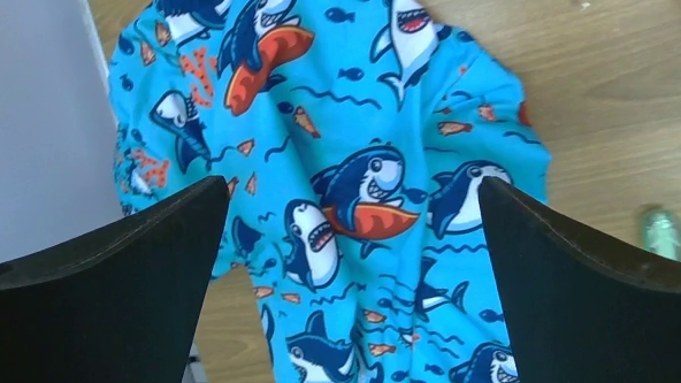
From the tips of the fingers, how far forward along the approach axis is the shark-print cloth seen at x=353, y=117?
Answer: ~108 mm
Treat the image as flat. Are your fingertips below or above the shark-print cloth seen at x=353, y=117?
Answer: below
